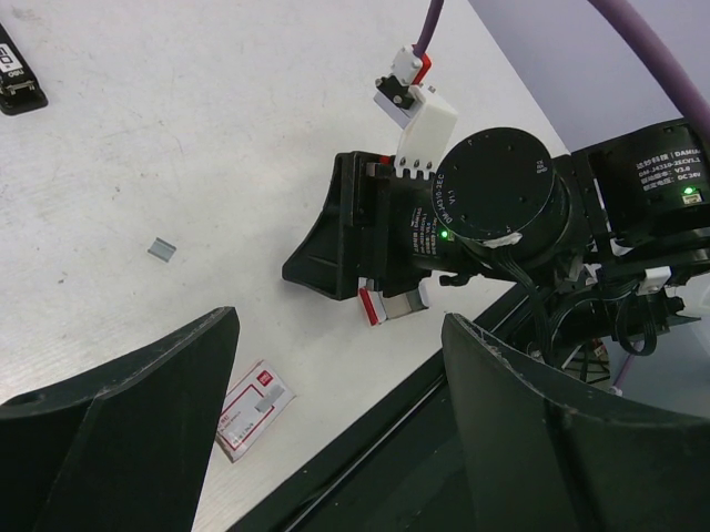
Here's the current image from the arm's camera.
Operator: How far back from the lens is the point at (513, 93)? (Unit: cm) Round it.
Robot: Looks like 67 centimeters.
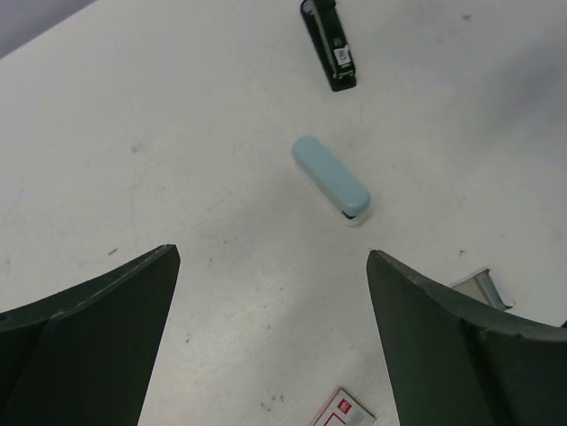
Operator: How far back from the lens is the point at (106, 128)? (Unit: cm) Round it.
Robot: Looks like 44 centimeters.
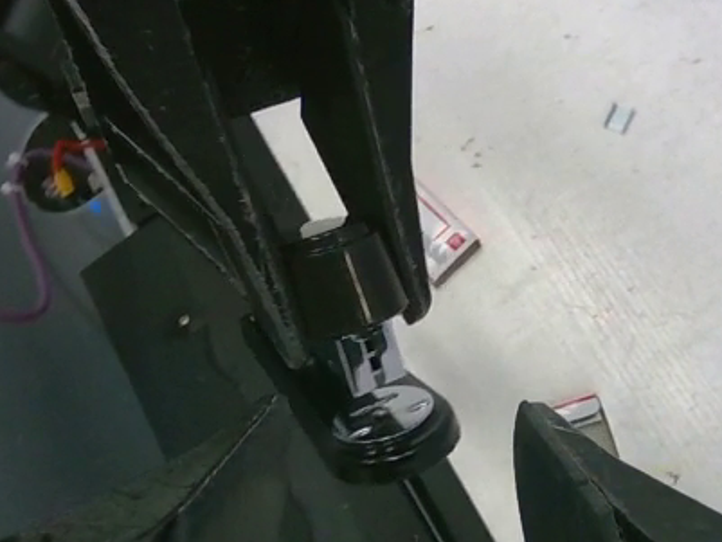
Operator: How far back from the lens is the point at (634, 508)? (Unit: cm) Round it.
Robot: Looks like 8 centimeters.
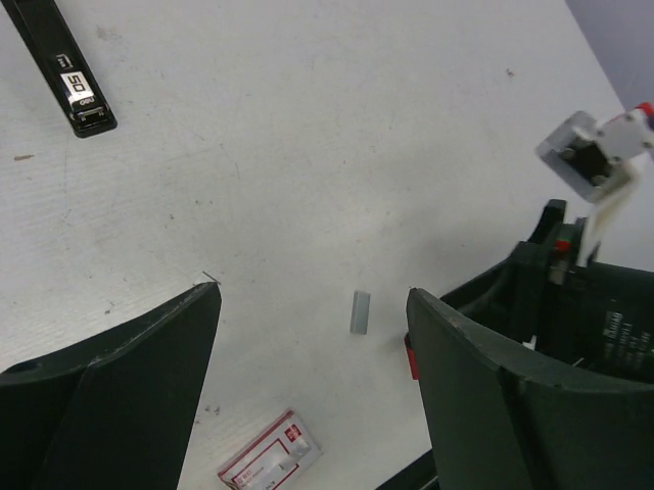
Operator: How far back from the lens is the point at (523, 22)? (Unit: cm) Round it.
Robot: Looks like 54 centimeters.
